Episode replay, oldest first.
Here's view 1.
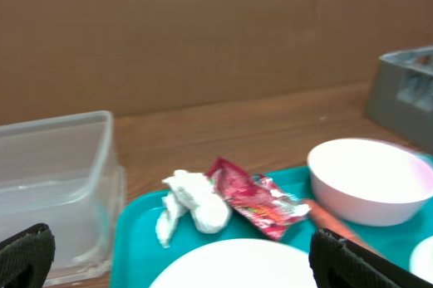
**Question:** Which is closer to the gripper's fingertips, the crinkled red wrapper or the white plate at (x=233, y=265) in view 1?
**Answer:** the white plate

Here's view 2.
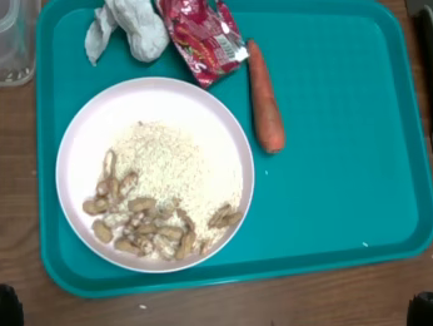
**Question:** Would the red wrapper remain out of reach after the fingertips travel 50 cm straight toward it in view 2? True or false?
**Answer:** false

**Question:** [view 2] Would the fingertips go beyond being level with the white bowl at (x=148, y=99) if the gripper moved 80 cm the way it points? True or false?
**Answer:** true

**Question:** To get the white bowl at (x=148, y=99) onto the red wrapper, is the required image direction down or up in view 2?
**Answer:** up

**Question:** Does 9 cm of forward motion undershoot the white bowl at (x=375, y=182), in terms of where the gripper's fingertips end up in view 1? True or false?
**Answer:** true

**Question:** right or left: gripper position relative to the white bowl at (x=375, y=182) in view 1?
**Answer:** left

